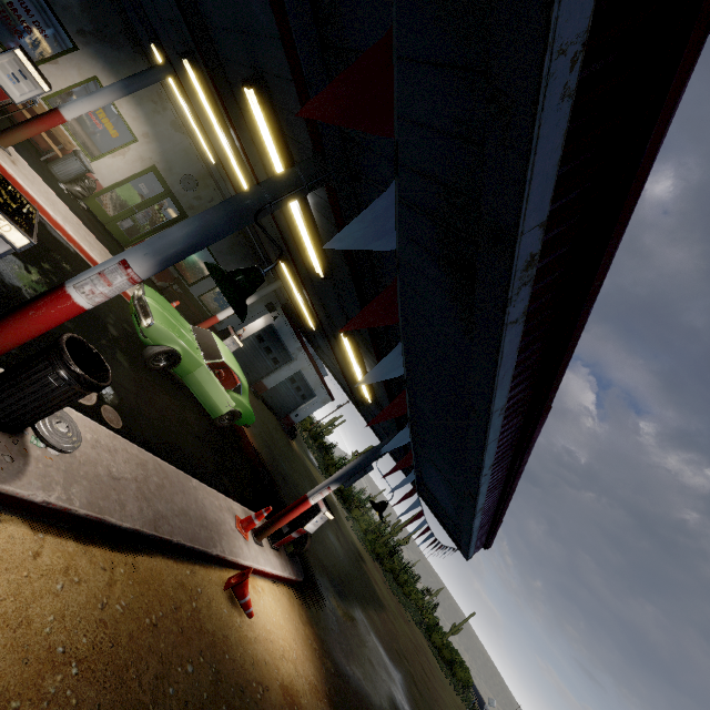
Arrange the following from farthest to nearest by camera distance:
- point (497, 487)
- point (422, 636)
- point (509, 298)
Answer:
point (422, 636) > point (497, 487) > point (509, 298)

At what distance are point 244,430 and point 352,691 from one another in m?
8.43

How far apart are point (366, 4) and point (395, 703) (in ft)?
50.7

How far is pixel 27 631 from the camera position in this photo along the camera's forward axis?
275 centimetres

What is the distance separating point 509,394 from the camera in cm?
307

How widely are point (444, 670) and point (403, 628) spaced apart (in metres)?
16.1

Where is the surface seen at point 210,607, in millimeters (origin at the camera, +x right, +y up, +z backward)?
(-2041, -3557, -5004)

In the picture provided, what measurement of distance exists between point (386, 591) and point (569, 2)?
34834 millimetres

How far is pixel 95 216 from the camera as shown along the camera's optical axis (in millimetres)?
11828

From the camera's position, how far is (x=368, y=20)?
217 cm

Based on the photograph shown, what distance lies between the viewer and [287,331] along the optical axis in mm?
20531

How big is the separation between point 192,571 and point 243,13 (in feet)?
22.9

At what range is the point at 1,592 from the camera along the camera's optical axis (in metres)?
2.74

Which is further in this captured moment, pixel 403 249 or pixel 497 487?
pixel 497 487

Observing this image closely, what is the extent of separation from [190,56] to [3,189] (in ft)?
18.4

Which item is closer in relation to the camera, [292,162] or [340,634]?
[292,162]

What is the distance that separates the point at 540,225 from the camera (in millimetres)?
1718

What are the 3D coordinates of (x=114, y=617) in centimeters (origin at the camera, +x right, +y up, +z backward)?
(-237, -259, -350)

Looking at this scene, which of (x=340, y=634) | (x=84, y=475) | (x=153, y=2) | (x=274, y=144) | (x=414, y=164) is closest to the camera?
(x=414, y=164)

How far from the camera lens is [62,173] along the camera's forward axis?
10.3 metres

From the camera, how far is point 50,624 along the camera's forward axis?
2920 mm

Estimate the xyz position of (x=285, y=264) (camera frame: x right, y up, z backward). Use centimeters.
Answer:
(-196, 256, -1005)

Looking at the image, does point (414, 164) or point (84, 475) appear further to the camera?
point (84, 475)
